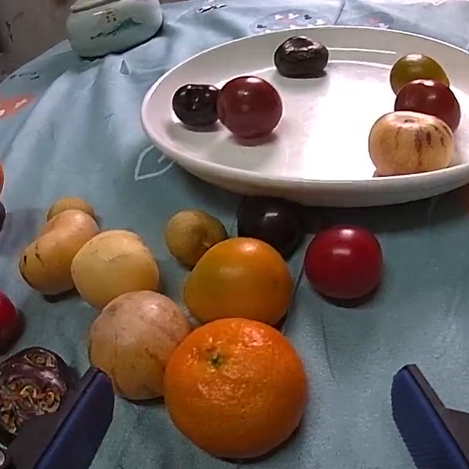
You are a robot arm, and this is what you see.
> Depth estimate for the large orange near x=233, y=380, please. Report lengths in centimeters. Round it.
About 12 cm
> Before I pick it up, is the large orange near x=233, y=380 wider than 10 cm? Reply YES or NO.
NO
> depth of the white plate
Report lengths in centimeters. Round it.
About 24 cm
